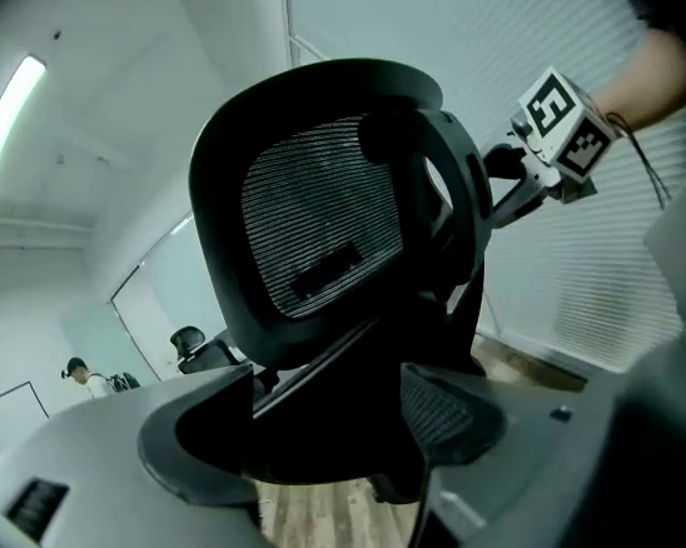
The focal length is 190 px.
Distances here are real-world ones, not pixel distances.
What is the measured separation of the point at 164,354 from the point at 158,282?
1.051m

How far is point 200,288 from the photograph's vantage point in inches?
75.86

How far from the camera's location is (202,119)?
5.785ft

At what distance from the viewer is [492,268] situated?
85.3 centimetres

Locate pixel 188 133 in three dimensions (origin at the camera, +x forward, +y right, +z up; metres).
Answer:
(1.751, -2.085, 1.951)

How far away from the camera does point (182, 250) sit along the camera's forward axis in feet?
6.118

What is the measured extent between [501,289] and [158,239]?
11.189 feet

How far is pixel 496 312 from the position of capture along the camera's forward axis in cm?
98.2

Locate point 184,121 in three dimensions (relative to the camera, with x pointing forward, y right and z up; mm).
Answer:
(1714, -2201, 2176)

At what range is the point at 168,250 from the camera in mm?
1834

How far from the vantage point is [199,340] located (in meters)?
1.169

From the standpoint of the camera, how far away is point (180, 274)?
187.9cm

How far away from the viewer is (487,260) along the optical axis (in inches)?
33.75

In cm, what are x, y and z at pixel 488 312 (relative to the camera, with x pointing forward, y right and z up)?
(104.0, 93.2, -24.2)
